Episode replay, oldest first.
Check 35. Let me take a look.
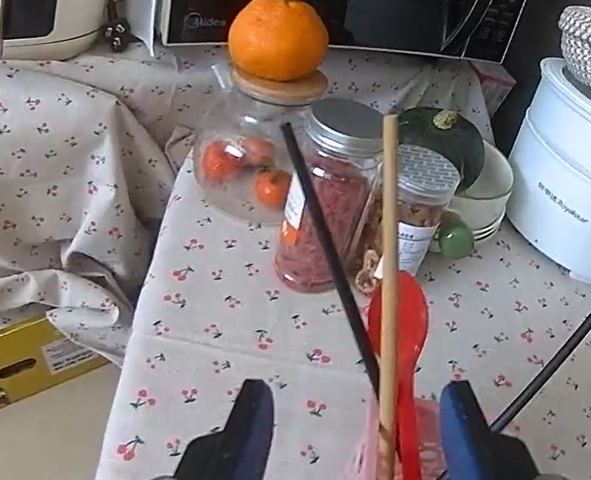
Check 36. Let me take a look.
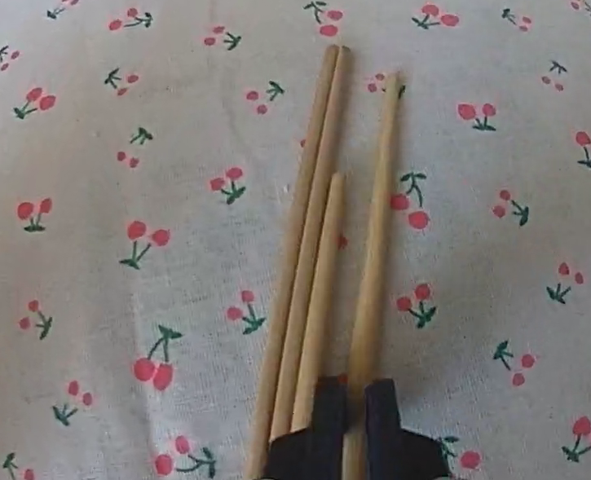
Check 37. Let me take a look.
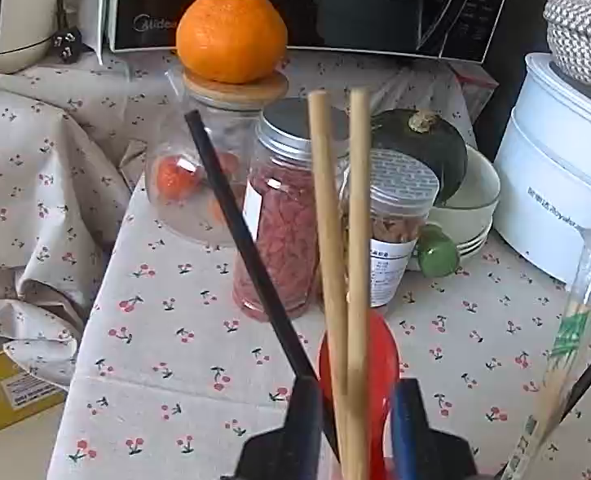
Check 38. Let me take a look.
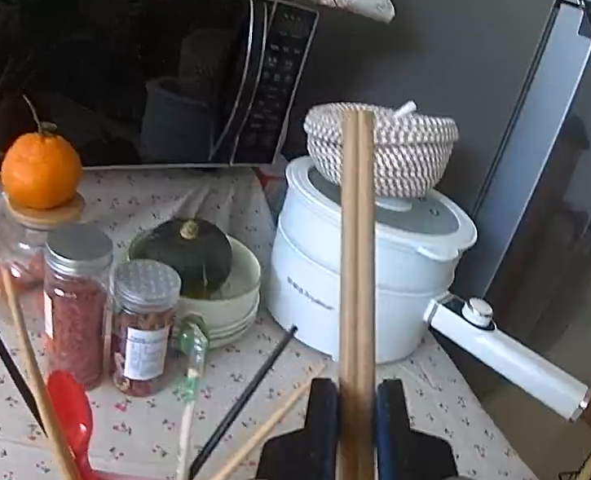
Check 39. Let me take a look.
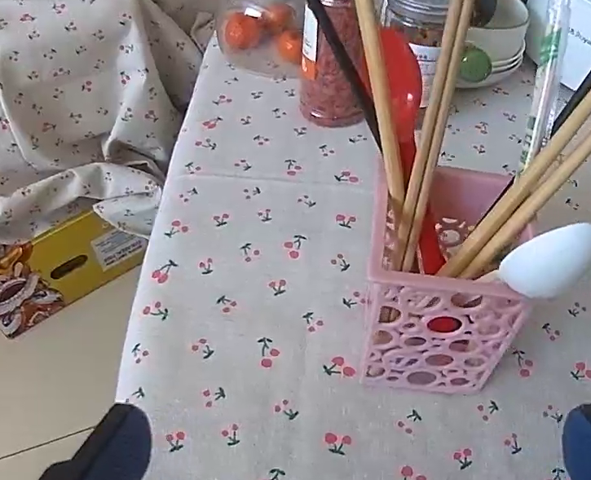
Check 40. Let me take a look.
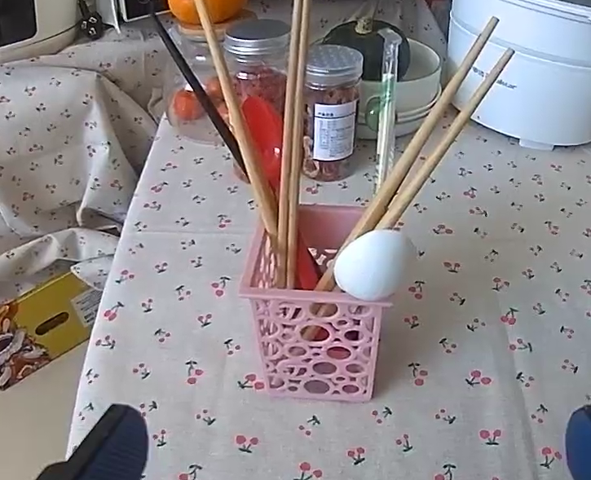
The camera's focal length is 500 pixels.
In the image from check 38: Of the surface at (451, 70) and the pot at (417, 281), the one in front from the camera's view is the pot at (417, 281).
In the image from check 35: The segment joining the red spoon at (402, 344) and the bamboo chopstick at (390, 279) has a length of 4 cm.
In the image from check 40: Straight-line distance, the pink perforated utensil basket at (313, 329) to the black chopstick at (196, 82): 15 cm.
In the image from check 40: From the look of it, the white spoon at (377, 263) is 20 cm from the camera.
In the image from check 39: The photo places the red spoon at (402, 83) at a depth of 21 cm.
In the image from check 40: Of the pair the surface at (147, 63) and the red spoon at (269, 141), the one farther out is the surface at (147, 63).
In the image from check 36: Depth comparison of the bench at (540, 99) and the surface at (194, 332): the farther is the bench at (540, 99).
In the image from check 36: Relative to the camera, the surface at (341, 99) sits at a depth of 16 cm.
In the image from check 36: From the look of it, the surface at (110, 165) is 15 cm from the camera.
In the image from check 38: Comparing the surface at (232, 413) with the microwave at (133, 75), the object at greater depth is the microwave at (133, 75).
